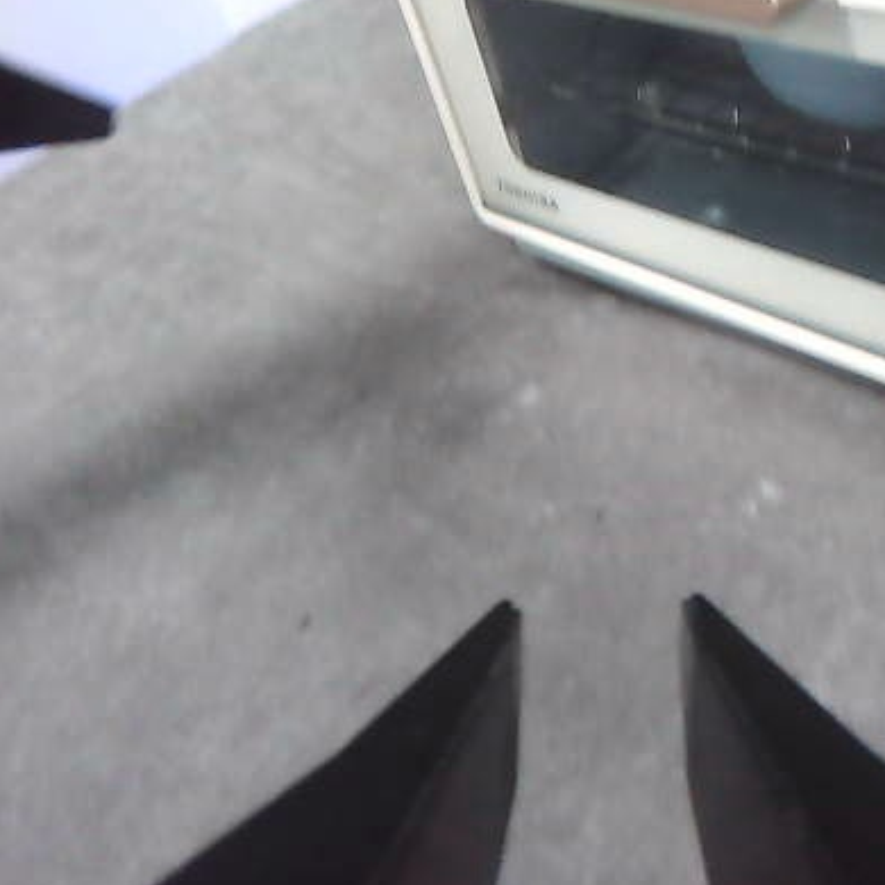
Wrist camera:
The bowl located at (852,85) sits 24.8 centimeters from the gripper's fingertips.
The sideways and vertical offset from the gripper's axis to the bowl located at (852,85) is 8.0 centimeters to the right and 4.4 centimeters up.
